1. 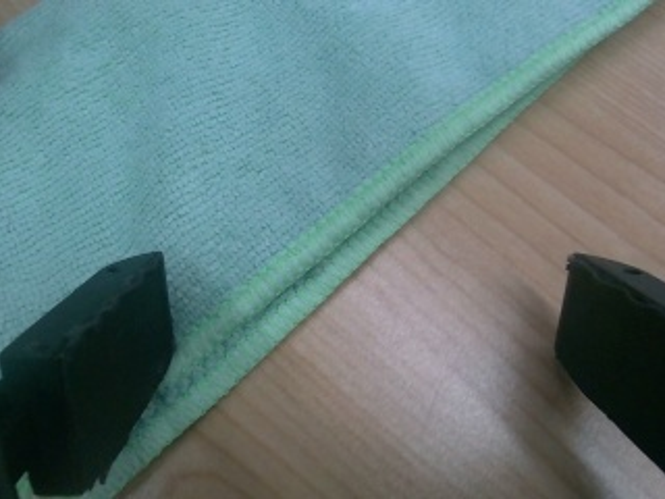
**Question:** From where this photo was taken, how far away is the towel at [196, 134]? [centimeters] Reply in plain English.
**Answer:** The towel at [196, 134] is at a depth of 9.9 centimeters.

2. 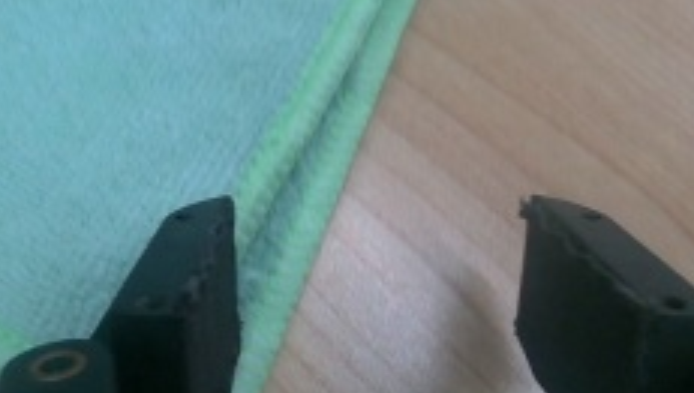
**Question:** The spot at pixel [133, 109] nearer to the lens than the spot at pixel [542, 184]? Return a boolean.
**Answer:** true

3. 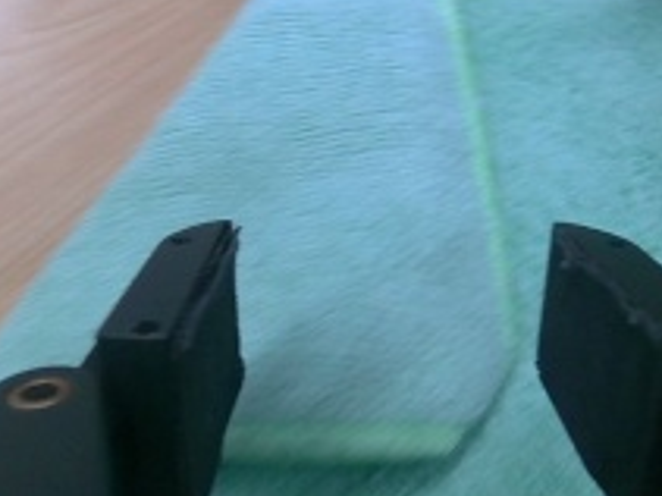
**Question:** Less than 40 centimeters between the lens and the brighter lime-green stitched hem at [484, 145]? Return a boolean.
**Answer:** true

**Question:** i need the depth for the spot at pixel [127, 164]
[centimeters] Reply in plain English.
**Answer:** From the lens, the spot at pixel [127, 164] is about 17.5 centimeters away.

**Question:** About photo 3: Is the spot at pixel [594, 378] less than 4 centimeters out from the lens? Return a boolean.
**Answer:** false

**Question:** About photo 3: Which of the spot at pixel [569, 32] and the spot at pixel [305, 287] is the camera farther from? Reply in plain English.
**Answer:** Of the pair the spot at pixel [569, 32] and the spot at pixel [305, 287], the one farther out is the spot at pixel [569, 32].

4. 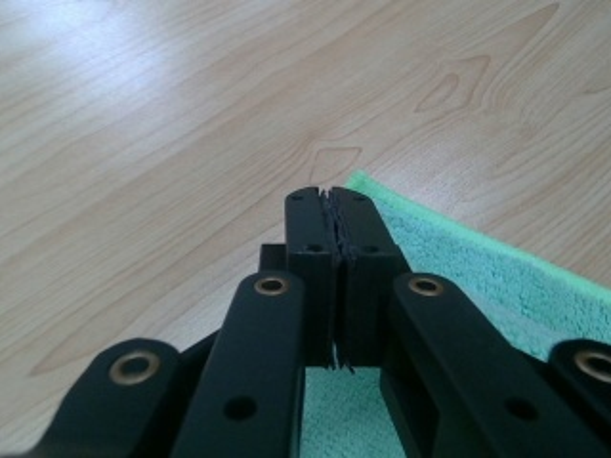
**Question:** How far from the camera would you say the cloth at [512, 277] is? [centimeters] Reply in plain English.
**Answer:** From the lens, the cloth at [512, 277] is about 16.3 centimeters away.

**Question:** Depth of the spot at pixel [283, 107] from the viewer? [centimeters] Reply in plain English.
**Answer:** From where the picture was taken, the spot at pixel [283, 107] is about 20.2 centimeters away.

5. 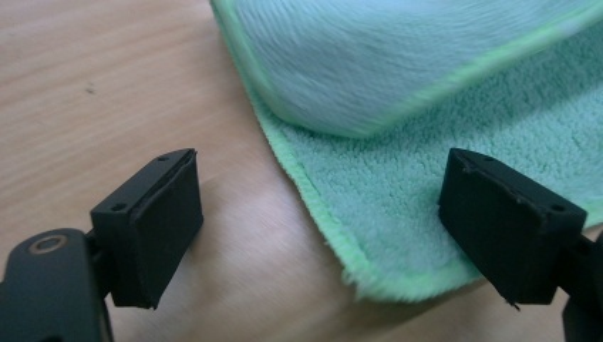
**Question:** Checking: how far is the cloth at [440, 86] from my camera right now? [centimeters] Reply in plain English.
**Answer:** Judging by eye, the cloth at [440, 86] is 9.1 centimeters from the camera.

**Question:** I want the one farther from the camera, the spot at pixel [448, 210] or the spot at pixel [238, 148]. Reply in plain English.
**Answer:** Of the two, the spot at pixel [448, 210] and the spot at pixel [238, 148], the farther is the spot at pixel [238, 148].

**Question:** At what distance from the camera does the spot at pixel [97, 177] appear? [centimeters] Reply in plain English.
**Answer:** Along the camera's viewing axis, the spot at pixel [97, 177] is 10.7 centimeters out.

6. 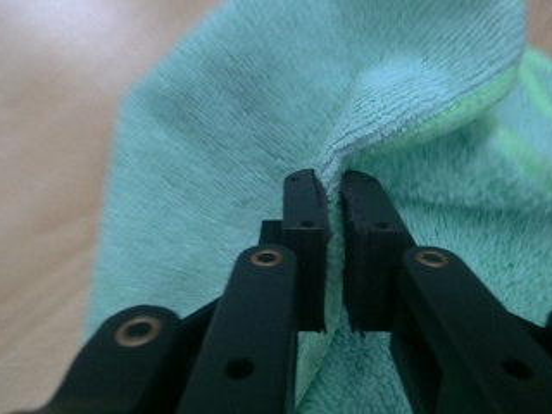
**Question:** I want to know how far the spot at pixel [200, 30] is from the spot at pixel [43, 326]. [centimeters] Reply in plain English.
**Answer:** Going straight from the spot at pixel [200, 30] to the spot at pixel [43, 326] covers 11.6 centimeters.

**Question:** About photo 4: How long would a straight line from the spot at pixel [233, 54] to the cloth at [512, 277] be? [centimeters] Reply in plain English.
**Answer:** Measured in 3D, the distance from the spot at pixel [233, 54] to the cloth at [512, 277] is 17.3 centimeters.

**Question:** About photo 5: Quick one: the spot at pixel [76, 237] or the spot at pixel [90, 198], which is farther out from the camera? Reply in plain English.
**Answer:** In terms of distance to the camera, between the spot at pixel [90, 198] and the spot at pixel [76, 237] the larger belongs to the spot at pixel [90, 198].

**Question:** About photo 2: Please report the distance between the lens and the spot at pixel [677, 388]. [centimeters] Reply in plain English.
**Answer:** From where the picture was taken, the spot at pixel [677, 388] is about 7.0 centimeters away.

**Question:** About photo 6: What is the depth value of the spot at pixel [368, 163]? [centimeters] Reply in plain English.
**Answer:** The image puts the spot at pixel [368, 163] at a depth of 11.5 centimeters.

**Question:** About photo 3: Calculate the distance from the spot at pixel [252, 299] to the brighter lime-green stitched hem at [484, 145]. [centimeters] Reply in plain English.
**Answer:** The direct distance between the spot at pixel [252, 299] and the brighter lime-green stitched hem at [484, 145] works out to 7.1 centimeters.

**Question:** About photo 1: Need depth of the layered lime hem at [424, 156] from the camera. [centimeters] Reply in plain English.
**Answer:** Measured from the camera, the layered lime hem at [424, 156] is 11.1 centimeters away.

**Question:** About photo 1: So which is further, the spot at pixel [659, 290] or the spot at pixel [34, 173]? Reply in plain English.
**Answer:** As for the spot at pixel [659, 290] and the spot at pixel [34, 173], the farther away is the spot at pixel [34, 173].

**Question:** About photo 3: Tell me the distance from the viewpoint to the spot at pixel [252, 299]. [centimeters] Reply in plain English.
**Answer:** From where the picture was taken, the spot at pixel [252, 299] is about 15.5 centimeters away.

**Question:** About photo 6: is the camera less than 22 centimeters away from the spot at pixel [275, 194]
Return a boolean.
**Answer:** true

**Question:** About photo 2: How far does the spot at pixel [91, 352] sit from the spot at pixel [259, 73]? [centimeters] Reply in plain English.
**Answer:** Between the spot at pixel [259, 73] and the spot at pixel [91, 352], the distance is 6.7 centimeters.

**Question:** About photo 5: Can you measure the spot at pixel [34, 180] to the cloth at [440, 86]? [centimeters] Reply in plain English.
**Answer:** The distance separating the spot at pixel [34, 180] and the cloth at [440, 86] is roughly 13.8 centimeters.

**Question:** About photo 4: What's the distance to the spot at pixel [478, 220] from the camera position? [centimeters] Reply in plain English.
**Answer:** The spot at pixel [478, 220] has a depth from the camera of 17.5 centimeters.

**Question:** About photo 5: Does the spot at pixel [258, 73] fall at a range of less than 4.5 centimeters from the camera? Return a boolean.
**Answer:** false

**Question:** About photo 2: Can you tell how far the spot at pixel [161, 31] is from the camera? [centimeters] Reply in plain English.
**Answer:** The spot at pixel [161, 31] is at a depth of 11.6 centimeters.

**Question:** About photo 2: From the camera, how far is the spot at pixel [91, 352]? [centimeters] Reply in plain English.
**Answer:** Measured from the camera, the spot at pixel [91, 352] is 6.4 centimeters away.

